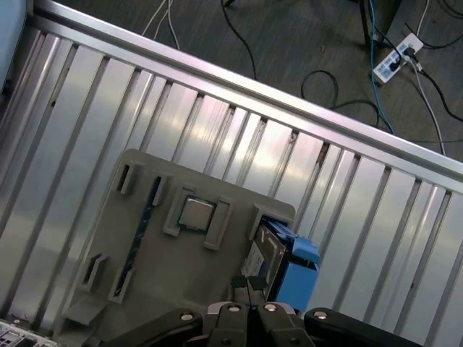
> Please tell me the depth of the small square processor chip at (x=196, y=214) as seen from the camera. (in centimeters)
31.8 centimeters
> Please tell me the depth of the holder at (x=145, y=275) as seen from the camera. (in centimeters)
32.4 centimeters
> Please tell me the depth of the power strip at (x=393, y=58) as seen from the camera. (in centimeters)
117.9 centimeters
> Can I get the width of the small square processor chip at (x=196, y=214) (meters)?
0.030 meters
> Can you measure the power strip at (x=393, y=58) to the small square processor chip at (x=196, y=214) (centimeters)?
124.3 centimeters
